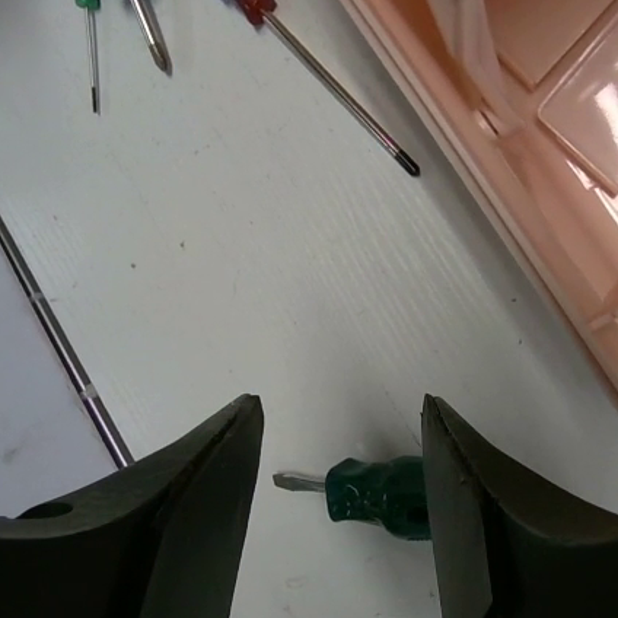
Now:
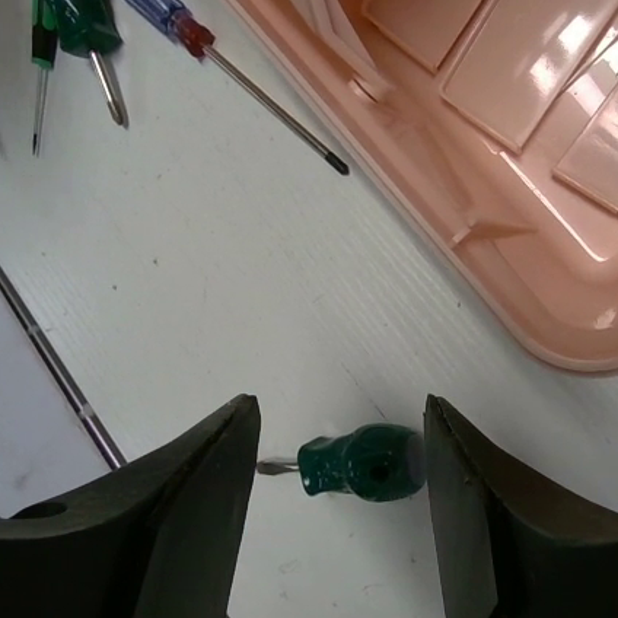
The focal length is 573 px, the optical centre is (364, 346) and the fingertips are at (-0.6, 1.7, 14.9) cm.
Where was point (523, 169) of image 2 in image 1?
out of view
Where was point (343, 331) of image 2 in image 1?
[387, 351]
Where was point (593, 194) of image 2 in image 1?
out of view
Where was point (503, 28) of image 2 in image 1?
out of view
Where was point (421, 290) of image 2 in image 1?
[480, 321]
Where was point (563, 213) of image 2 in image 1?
out of view
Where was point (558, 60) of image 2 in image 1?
out of view
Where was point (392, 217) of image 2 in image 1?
[459, 237]
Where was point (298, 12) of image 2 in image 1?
[436, 26]
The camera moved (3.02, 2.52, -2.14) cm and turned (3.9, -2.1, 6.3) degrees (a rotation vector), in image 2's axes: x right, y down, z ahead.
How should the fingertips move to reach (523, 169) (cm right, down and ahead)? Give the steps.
Same point in image 1: out of view, so can't triangulate
Depth ≈ 22.3 cm
Right of the camera = (x - centre x) × depth / focal length = (523 - 364) × 22.3 / 573 = 6.2 cm
Down from the camera = (y - centre y) × depth / focal length = (169 - 346) × 22.3 / 573 = -6.9 cm
From the fingertips = (right, down, depth) - fingertips = (6.2, -6.9, 22.3) - (-0.6, 1.7, 14.9) = (6.8, -8.6, 7.4) cm
Between the fingers? no
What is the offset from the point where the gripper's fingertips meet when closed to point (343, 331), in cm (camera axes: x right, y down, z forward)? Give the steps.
Same point in image 1: (387, 351)
Lens distortion: small
Without the rotation = (387, 351) rotated by (-3.9, 2.1, -6.3) degrees = (411, 386)
Shift in x = 411 - 343 = 68 px
Pixels from centre = 411 - 364 = 47 px
Depth = (focal length × move right - pixels from centre × move ahead) / shift = (573 × 3.02 - 47 × (-2.14)) / 68 = (1730.46 - (-100.58)) / 68 = 1831.04 / 68 = 26.9 cm
Right of the camera = (x - centre x) × depth / focal length = (343 - 364) × 26.9 / 573 = -1.0 cm
Down from the camera = (y - centre y) × depth / focal length = (331 - 346) × 26.9 / 573 = -0.7 cm
From the fingertips = (right, down, depth) - fingertips = (-1.0, -0.7, 26.9) - (-0.6, 1.7, 14.9) = (-0.4, -2.4, 12.0) cm
Between the fingers? no
